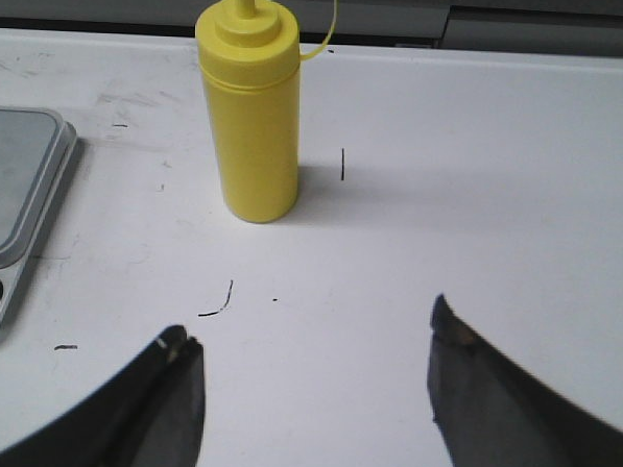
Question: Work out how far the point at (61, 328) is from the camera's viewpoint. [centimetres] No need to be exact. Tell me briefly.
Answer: Close to 36 centimetres.

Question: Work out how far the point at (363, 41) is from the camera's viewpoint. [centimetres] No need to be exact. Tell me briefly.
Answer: Close to 55 centimetres.

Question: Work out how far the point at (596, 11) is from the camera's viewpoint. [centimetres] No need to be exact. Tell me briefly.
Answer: Close to 49 centimetres.

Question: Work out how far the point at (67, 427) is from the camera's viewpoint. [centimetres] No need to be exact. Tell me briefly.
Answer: Close to 7 centimetres.

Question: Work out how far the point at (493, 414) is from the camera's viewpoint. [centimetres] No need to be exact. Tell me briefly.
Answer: Close to 8 centimetres.

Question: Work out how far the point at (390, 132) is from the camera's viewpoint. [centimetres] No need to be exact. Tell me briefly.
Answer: Close to 48 centimetres.

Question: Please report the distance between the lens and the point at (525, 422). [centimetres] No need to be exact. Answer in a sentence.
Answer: I'd say 7 centimetres.

